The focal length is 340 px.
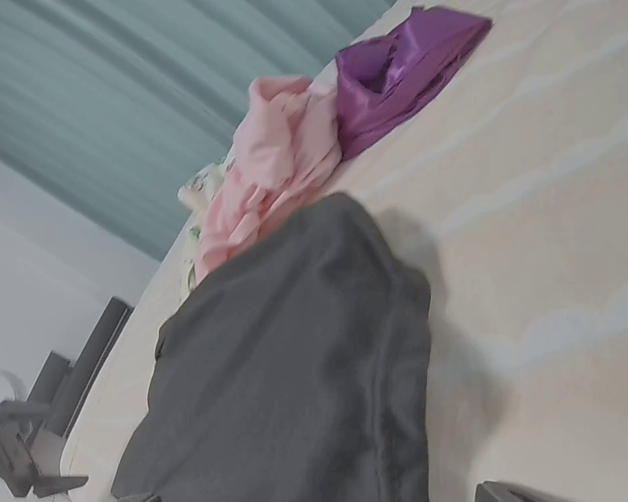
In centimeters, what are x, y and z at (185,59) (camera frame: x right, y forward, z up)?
(-62.6, 161.1, 98.2)

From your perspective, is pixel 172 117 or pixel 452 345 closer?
pixel 452 345

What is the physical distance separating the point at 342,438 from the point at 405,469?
0.071ft

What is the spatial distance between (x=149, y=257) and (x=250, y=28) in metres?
2.104

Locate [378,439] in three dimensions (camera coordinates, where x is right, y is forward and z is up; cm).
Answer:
(1.9, 8.8, -5.3)

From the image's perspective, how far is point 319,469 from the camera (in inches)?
3.59

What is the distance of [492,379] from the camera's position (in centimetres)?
9.6

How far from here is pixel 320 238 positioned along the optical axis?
0.159m

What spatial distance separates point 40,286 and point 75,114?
135.2cm

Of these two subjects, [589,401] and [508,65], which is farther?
[508,65]

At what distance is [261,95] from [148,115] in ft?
6.308

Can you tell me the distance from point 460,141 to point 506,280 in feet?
0.378

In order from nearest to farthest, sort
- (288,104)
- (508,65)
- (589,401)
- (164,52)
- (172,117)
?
1. (589,401)
2. (508,65)
3. (288,104)
4. (164,52)
5. (172,117)

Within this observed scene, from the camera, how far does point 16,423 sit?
0.883 feet

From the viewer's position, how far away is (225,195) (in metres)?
0.354

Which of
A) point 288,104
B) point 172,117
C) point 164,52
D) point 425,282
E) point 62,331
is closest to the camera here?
point 425,282

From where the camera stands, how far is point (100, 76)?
1.712m

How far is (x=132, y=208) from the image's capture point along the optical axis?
8.136ft

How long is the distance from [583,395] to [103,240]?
10.463 feet

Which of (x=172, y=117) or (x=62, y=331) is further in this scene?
(x=62, y=331)

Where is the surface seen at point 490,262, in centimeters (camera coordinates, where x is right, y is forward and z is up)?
(6.9, 12.8, -0.2)

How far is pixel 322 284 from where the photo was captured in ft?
0.456

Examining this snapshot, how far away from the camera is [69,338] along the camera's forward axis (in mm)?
2284
